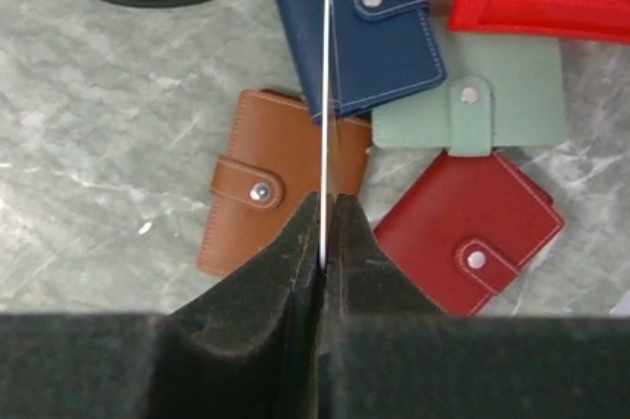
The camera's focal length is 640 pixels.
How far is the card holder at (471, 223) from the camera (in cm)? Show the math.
Actual span: about 7.6 cm
Opposite edges: (418, 180), (517, 273)
Span in pixels = sqrt((517 - 418)^2 + (273 - 180)^2) = 136 px
Distance = focal length * actual span / span in pixels = 640 * 7.6 / 136 = 35.8 cm
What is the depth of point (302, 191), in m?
0.348
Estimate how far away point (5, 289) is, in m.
0.360
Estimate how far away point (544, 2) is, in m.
0.335
